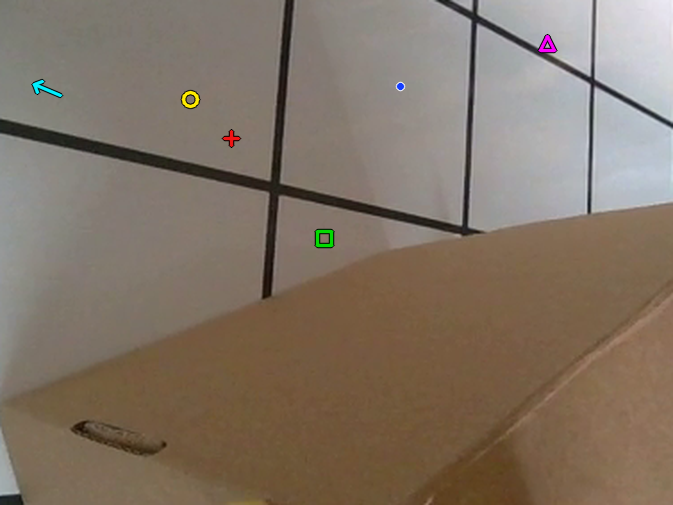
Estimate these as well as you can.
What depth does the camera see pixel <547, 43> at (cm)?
35.9 cm.
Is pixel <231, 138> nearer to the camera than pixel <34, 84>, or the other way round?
Pixel <34, 84>.
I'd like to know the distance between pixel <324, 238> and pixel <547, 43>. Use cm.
17.9 cm.
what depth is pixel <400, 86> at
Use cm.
29.3 cm.
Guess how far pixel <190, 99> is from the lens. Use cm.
23.4 cm.
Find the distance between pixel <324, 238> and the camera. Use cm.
26.4 cm.
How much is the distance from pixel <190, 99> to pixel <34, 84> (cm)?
4.7 cm.
